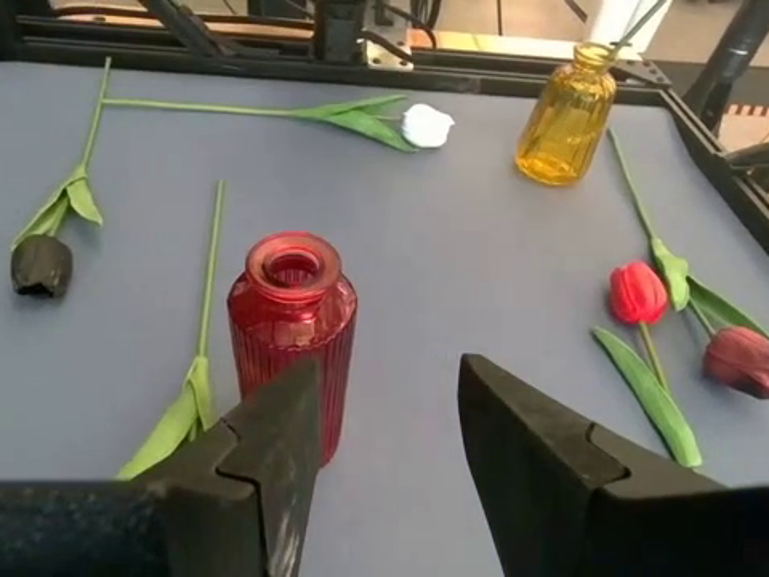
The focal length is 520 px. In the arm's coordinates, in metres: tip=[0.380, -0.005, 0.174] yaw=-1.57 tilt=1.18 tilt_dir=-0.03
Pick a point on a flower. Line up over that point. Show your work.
Flower: pixel (748, 366)
Going straight down, the gripper lands: below the picture
Gap right in the picture ≈ 0.241 m
Gap up in the picture ≈ 0.126 m
Picture right, in the arm's axes = (cos(yaw), sin(yaw)) = (cos(-1.57), sin(-1.57)) = (0.001, -1.000)
Picture up, in the arm's axes = (-sin(yaw), cos(yaw)) = (1.000, 0.001)
Move = gap right · picture right + gap up · picture up = 0.241 · (0.001, -1.000) + 0.126 · (1.000, 0.001) = (0.126, -0.241) m
Goal = tip + move = (0.380, -0.005) + (0.126, -0.241) = (0.506, -0.246) m
Length of the move = √(0.126² + (-0.241)²) = 0.272 m
Lined up before moving (within 0.02 m)? 0.272 ≥ 0.02, so no
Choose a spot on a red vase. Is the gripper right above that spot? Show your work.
Red vase: pixel (293, 295)
Going straight down, the gripper lands: below the picture
Gap right in the picture ≈ -0.025 m
Gap up in the picture ≈ 0.064 m
Picture right, in the arm's axes = (cos(yaw), sin(yaw)) = (cos(-1.57), sin(-1.57)) = (0.001, -1.000)
Picture up, in the arm's axes = (-sin(yaw), cos(yaw)) = (1.000, 0.001)
Move = gap right · picture right + gap up · picture up = -0.025 · (0.001, -1.000) + 0.064 · (1.000, 0.001) = (0.064, 0.025) m
Goal = tip + move = (0.380, -0.005) + (0.064, 0.025) = (0.444, 0.020) m
Length of the move = √(0.064² + 0.025²) = 0.069 m
Lined up (within 0.02 m)? 0.069 ≥ 0.02, so no
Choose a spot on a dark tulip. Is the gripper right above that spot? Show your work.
Dark tulip: pixel (40, 255)
Going straight down, the gripper lands: below the picture
Gap right in the picture ≈ -0.194 m
Gap up in the picture ≈ 0.186 m
Picture right, in the arm's axes = (cos(yaw), sin(yaw)) = (cos(-1.57), sin(-1.57)) = (0.001, -1.000)
Picture up, in the arm's axes = (-sin(yaw), cos(yaw)) = (1.000, 0.001)
Move = gap right · picture right + gap up · picture up = -0.194 · (0.001, -1.000) + 0.186 · (1.000, 0.001) = (0.186, 0.194) m
Goal = tip + move = (0.380, -0.005) + (0.186, 0.194) = (0.566, 0.189) m
Length of the move = √(0.186² + 0.194²) = 0.269 m
Lined up (within 0.02 m)? 0.269 ≥ 0.02, so no
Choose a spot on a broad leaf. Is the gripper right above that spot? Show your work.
Broad leaf: pixel (660, 407)
Going straight down, the gripper lands: below the picture
Gap right in the picture ≈ 0.190 m
Gap up in the picture ≈ 0.109 m
Picture right, in the arm's axes = (cos(yaw), sin(yaw)) = (cos(-1.57), sin(-1.57)) = (0.001, -1.000)
Picture up, in the arm's axes = (-sin(yaw), cos(yaw)) = (1.000, 0.001)
Move = gap right · picture right + gap up · picture up = 0.190 · (0.001, -1.000) + 0.109 · (1.000, 0.001) = (0.109, -0.190) m
Goal = tip + move = (0.380, -0.005) + (0.109, -0.190) = (0.489, -0.195) m
Length of the move = √(0.109² + (-0.190)²) = 0.219 m
Lined up (within 0.02 m)? 0.219 ≥ 0.02, so no
